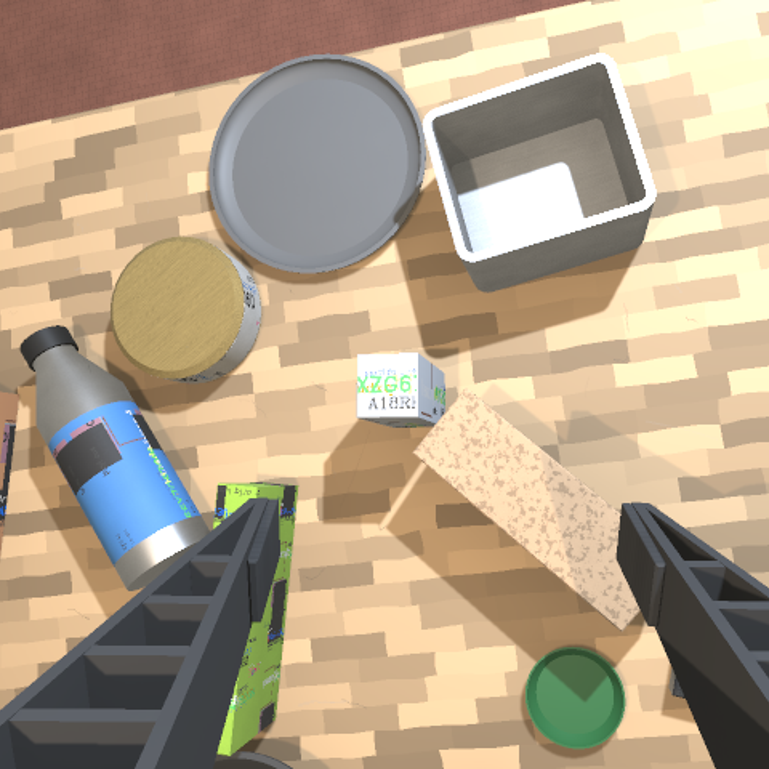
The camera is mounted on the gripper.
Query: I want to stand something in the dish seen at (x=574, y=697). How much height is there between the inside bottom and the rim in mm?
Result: 7 millimetres
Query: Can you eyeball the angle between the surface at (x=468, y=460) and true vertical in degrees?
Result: 90°
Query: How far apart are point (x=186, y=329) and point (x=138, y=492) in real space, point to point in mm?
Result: 97 millimetres
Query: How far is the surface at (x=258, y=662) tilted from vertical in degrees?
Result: 0°
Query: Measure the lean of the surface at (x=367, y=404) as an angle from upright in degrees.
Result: 90°
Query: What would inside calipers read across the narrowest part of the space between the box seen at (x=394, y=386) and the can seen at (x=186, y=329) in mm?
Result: 88 millimetres
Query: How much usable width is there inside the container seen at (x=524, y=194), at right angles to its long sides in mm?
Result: 75 millimetres
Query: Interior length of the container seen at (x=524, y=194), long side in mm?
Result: 91 millimetres
